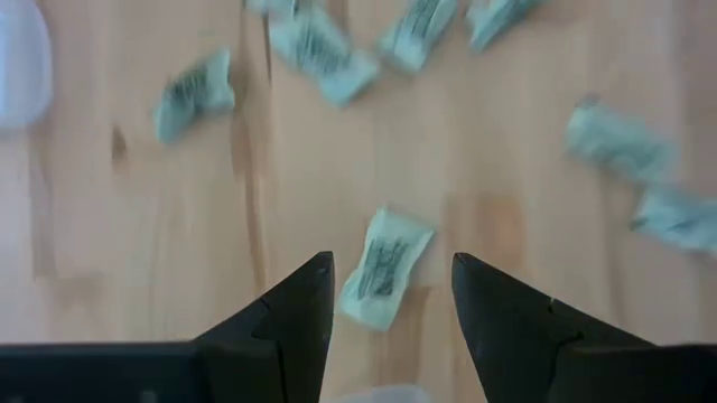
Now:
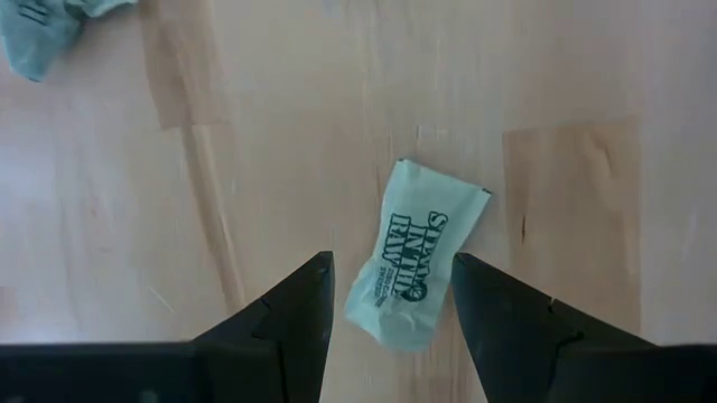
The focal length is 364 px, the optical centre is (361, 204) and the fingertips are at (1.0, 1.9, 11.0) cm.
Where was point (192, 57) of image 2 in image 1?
[259, 138]
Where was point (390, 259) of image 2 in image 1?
[369, 267]
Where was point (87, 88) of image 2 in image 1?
[191, 152]
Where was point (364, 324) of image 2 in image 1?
[350, 313]
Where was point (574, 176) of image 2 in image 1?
[486, 225]
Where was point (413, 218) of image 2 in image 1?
[386, 243]
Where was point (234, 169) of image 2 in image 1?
[275, 205]
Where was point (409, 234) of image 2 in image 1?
[383, 253]
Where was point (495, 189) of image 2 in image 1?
[437, 229]
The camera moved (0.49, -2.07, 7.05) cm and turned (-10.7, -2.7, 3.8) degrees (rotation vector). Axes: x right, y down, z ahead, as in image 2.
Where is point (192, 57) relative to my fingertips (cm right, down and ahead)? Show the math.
Match in image 1: (259, 138)
Lens distortion: small
With the camera's turn undone = (259, 138) rotated by (10.7, 2.7, -3.8) degrees = (266, 73)
Disparity in x = 266 - 192 = 74 px
Pixels from centre = 266 - 361 = -95 px
Depth = (focal length · move right - pixels from centre · move ahead) / disparity = (364 · 0.49 - (-95) · 7.05) / 74 = (178.36 - (-669.75)) / 74 = 848.11 / 74 = 11.5 cm
Right of the camera = (x - centre x) · depth / focal length = (192 - 361) · 11.5 / 364 = -5.3 cm
Down from the camera = (y - centre y) · depth / focal length = (57 - 204) · 11.5 / 364 = -4.6 cm
Offset = (right, down, depth) - fingertips = (-5.3, -4.6, 11.5) - (1.0, 1.9, 11.0) = (-6.3, -6.5, 0.5) cm
Would closing now pinch that exact spot? no
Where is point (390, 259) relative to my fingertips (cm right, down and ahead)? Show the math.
Match in image 1: (369, 267)
Lens distortion: small
With the camera's turn undone = (369, 267) rotated by (10.7, 2.7, -3.8) degrees = (388, 197)
Disparity in y = 197 - 259 = -62 px
Pixels from centre = 197 - 204 = -7 px
Depth = (focal length · move down - pixels from centre · move ahead) / disparity = (364 · (-2.07) - (-7) · 7.05) / (-62) = (-753.48 - (-49.35)) / (-62) = -704.13 / (-62) = 11.4 cm
Right of the camera = (x - centre x) · depth / focal length = (390 - 361) · 11.4 / 364 = 0.9 cm
Down from the camera = (y - centre y) · depth / focal length = (259 - 204) · 11.4 / 364 = 1.7 cm
Offset = (right, down, depth) - fingertips = (0.9, 1.7, 11.4) - (1.0, 1.9, 11.0) = (-0.1, -0.2, 0.4) cm
Would closing now pinch that exact spot? yes
